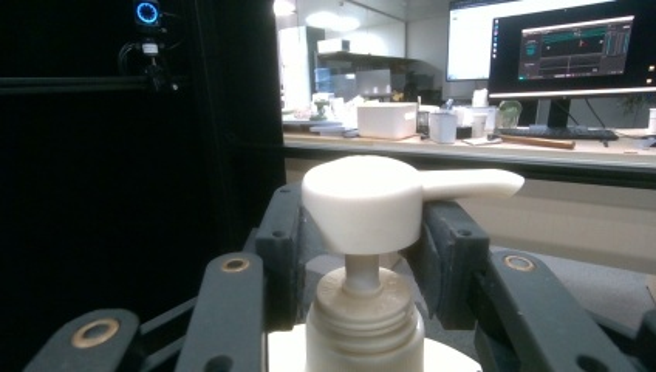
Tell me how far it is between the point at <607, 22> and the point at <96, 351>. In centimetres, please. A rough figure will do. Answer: 186
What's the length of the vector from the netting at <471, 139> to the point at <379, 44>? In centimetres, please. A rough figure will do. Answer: netting not visible
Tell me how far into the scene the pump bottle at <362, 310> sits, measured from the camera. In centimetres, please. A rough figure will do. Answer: 8
